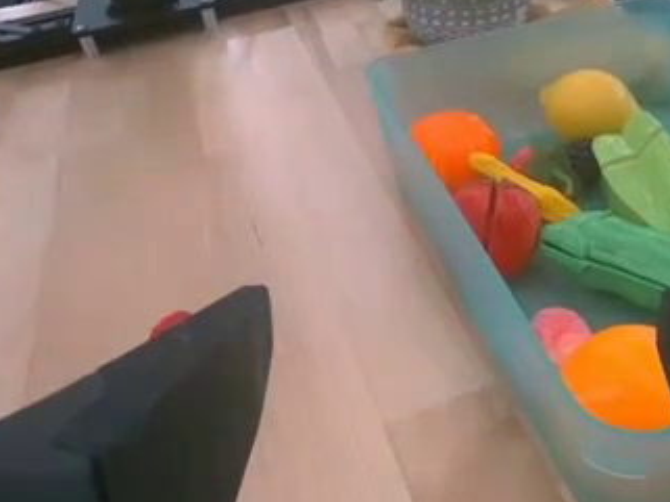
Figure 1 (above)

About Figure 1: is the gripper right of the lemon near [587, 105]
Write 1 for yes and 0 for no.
0
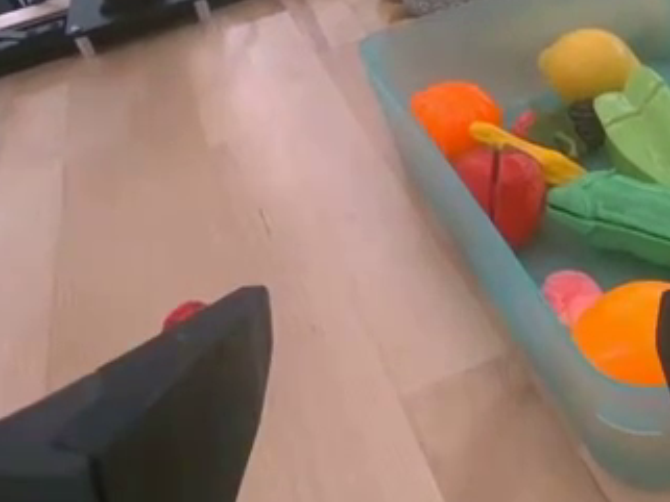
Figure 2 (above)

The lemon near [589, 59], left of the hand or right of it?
right
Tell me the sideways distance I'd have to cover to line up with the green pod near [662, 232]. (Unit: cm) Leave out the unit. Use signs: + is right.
+9.1
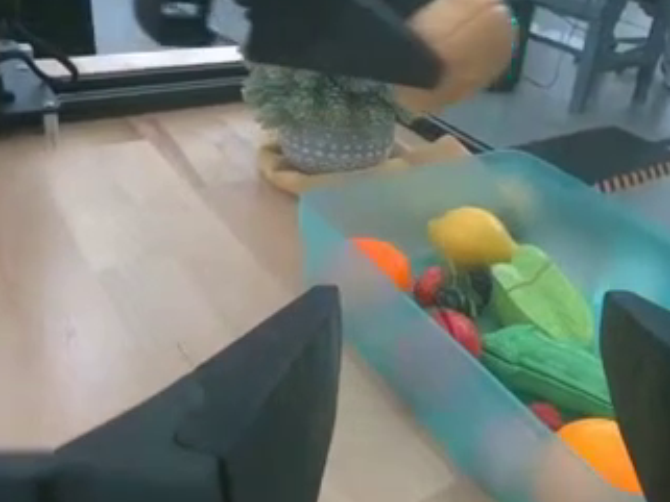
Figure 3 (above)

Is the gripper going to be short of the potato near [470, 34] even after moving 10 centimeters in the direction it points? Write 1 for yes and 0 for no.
1
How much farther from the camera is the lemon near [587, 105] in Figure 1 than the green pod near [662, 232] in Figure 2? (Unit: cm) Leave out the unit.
9.9
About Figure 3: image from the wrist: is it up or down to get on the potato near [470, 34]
up
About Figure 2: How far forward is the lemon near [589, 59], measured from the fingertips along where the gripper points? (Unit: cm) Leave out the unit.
27.1
